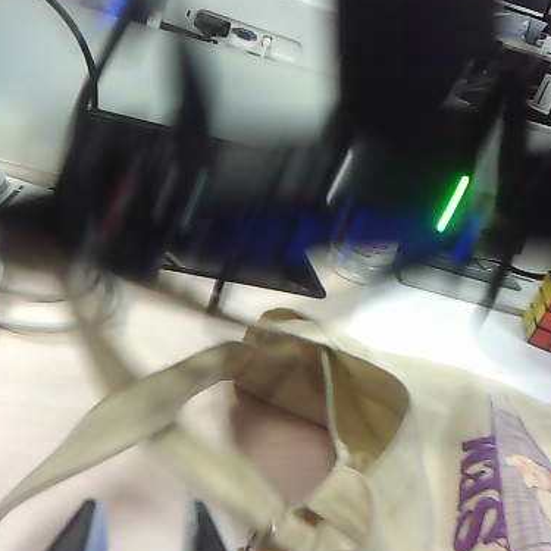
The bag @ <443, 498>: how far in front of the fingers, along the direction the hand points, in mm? The bag @ <443, 498>: 214 mm.
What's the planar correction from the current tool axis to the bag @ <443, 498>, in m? The sideways and vertical offset from the gripper's axis to the bag @ <443, 498> is 0.147 m to the right and 0.248 m down.
